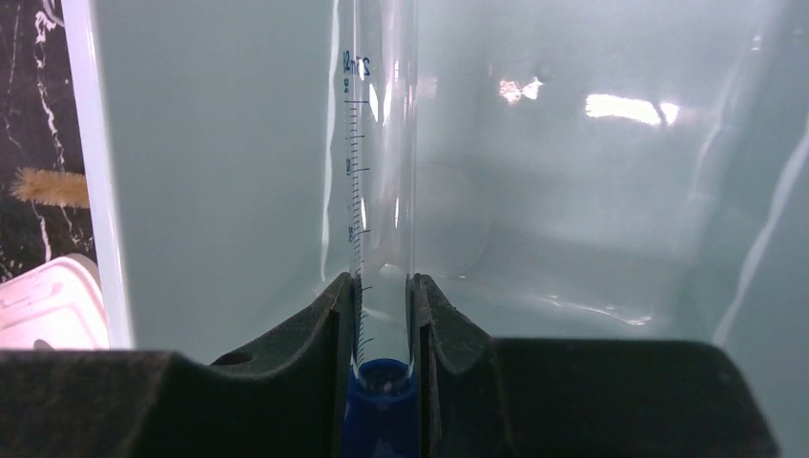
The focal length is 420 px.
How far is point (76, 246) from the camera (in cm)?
35.3
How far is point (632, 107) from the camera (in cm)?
18.4
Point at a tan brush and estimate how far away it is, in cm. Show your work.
Pixel: (54, 188)
Edges: (49, 205), (52, 171)
Span in pixels = √((52 - 49)² + (205 - 171)²) = 34 px
Real span ≈ 2.6 cm
Depth = focal length × real span / span in pixels = 420 × 2.6 / 34 = 32.1 cm
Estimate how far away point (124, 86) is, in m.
0.107
